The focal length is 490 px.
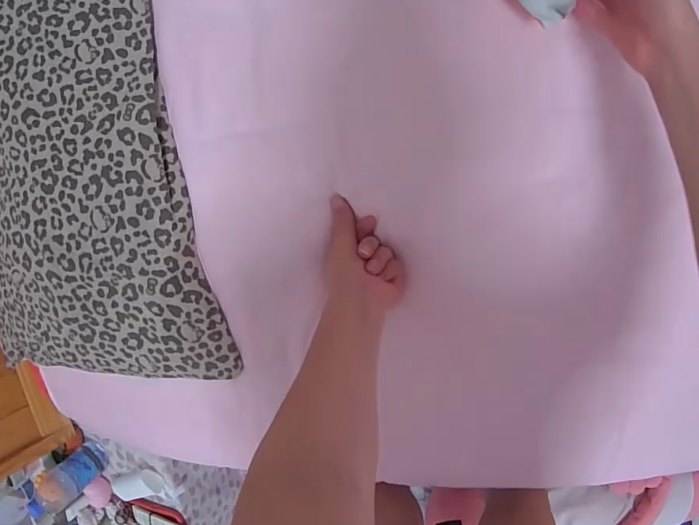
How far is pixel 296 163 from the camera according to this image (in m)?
0.525

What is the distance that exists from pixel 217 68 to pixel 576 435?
1.989 ft

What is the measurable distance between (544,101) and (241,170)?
0.337m

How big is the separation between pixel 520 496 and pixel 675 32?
0.684m

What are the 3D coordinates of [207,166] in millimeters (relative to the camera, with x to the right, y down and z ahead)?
(-168, -110, 543)

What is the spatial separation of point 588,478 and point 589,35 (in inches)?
21.15

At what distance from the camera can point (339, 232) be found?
0.525 meters

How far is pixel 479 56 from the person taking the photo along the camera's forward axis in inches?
17.20

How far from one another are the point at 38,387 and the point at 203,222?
0.518m

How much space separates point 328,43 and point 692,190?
0.384 meters

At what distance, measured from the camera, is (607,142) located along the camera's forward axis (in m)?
0.412

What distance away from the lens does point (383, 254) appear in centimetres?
50.6

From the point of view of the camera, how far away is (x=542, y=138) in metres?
0.437

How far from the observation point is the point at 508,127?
44.7cm

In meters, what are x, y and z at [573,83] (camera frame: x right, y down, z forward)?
(0.216, -0.169, 0.409)

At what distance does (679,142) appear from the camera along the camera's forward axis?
24.9 cm

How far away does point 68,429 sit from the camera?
0.795 m

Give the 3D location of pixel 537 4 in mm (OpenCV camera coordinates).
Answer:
(155, -211, 338)
